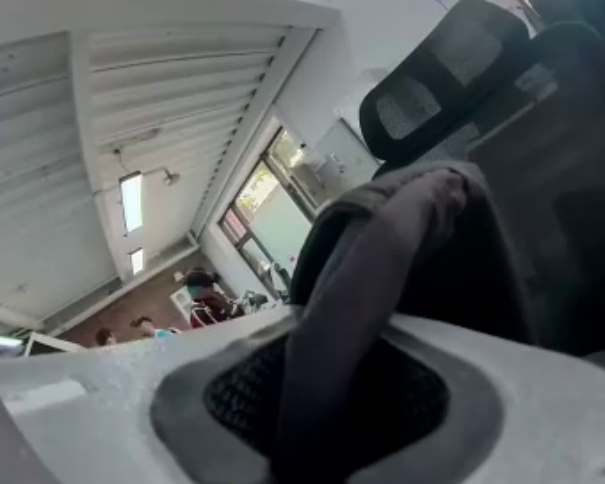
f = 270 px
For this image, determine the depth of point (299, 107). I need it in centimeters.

257.5 centimeters or so.

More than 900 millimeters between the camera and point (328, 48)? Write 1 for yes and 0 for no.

1

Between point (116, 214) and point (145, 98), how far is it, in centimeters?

Around 187.5 centimeters.

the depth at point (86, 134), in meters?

About 1.499 meters from the camera.

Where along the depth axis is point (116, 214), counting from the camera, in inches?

Approximately 124.1 inches.

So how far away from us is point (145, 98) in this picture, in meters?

About 1.858 meters.

